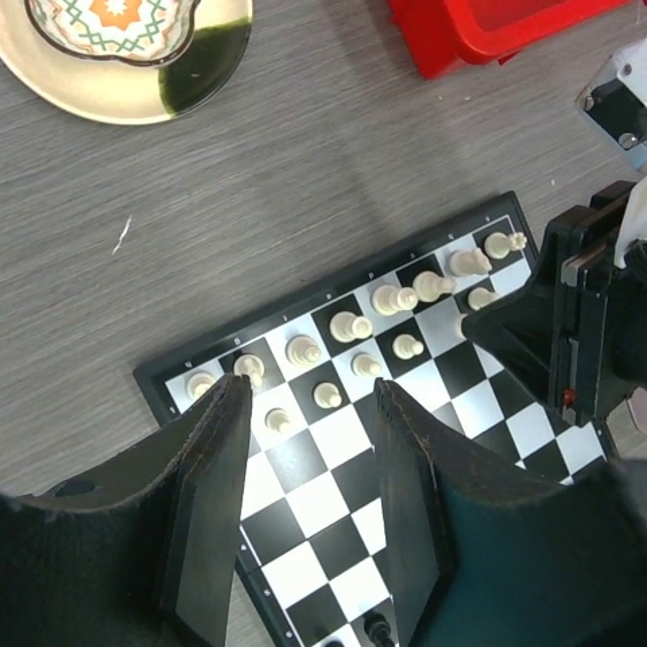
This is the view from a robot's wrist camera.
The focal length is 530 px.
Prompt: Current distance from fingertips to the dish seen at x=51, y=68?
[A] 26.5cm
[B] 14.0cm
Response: [A] 26.5cm

